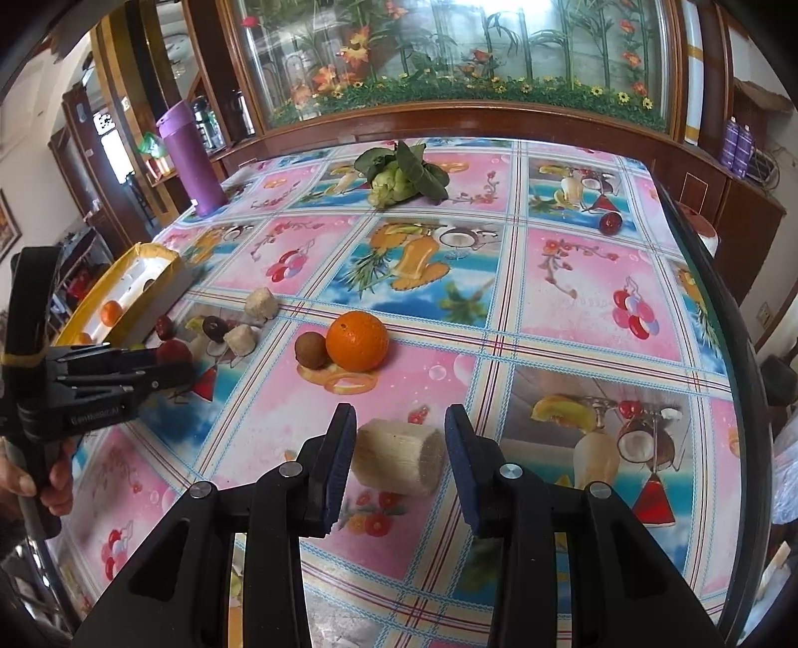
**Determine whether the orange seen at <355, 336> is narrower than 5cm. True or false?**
true

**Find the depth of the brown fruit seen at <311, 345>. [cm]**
17.2cm

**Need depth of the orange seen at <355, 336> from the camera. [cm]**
16.1cm

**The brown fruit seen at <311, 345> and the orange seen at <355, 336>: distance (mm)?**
30mm

